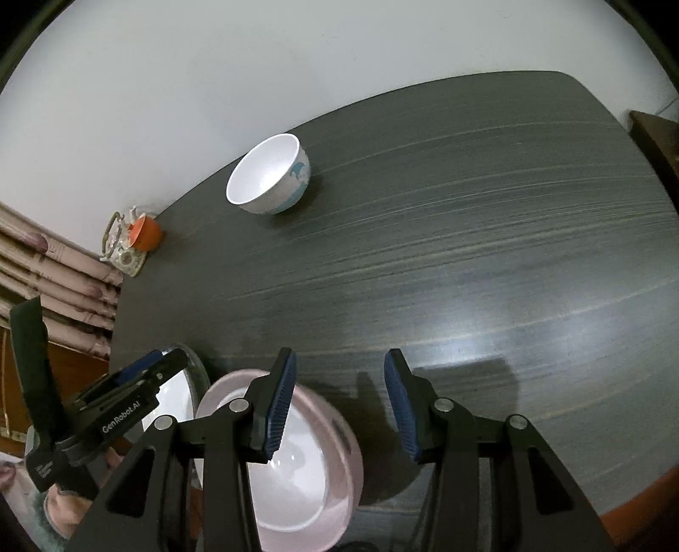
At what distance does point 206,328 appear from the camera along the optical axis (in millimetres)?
322

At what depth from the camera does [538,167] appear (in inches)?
7.74

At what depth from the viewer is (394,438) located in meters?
0.18

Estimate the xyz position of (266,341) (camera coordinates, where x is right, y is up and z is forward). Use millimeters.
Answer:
(-80, -58, 270)

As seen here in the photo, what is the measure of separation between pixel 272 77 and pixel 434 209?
342mm

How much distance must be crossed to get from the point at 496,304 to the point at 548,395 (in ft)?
0.29

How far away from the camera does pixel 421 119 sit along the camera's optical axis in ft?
0.93

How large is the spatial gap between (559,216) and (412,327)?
0.18m

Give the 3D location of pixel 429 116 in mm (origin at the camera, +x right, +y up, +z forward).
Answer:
(118, 230, 281)

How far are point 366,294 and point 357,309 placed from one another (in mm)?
16

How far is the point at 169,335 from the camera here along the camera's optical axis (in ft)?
1.19

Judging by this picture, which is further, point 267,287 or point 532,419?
point 267,287

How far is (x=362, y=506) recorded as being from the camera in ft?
0.55

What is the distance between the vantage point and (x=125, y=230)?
0.47 m

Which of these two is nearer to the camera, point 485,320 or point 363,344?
point 485,320

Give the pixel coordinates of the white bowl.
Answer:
(272, 176)

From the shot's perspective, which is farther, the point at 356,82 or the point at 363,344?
the point at 356,82

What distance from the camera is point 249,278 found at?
31.4cm
